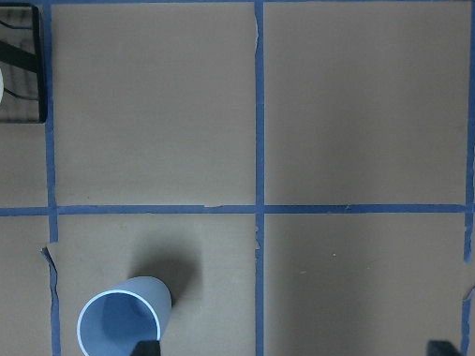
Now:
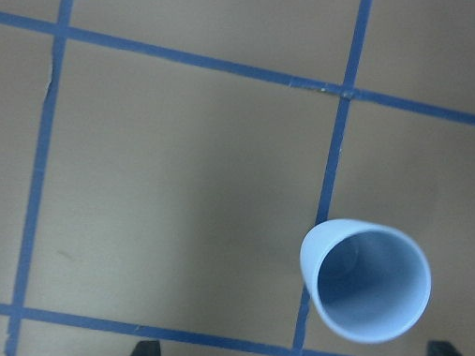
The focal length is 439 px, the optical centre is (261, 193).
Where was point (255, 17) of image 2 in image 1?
out of view
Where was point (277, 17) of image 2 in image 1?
out of view
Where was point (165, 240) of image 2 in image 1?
[356, 137]
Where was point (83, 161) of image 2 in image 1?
[289, 90]
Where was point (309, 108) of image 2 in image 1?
[449, 16]
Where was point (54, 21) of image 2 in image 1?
out of view
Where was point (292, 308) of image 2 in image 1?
[461, 173]
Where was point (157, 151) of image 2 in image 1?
[341, 72]
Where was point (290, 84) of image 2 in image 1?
[432, 1]
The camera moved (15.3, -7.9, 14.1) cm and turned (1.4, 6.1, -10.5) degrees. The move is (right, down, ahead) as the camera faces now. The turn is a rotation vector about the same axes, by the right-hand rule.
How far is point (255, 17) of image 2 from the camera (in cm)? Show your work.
Match in image 1: out of view, so can't triangulate
Estimated depth ≈ 38.3 cm
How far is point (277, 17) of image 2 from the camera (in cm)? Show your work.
Match in image 1: out of view, so can't triangulate
Estimated depth ≈ 38.4 cm
